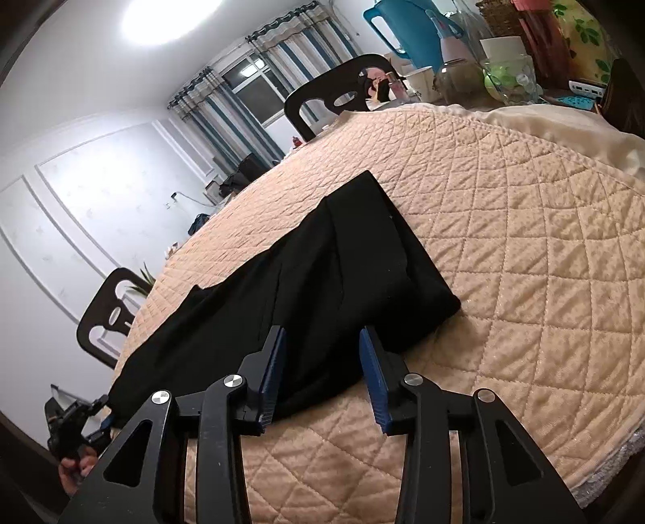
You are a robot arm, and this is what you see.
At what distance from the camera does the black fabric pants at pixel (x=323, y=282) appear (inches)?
around 6.8 in
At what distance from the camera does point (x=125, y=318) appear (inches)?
around 28.3 in
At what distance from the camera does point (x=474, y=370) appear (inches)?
around 3.7 in
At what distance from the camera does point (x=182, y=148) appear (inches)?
around 122.6 in
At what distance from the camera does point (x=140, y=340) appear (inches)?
around 17.7 in
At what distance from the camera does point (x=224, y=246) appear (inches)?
around 18.4 in
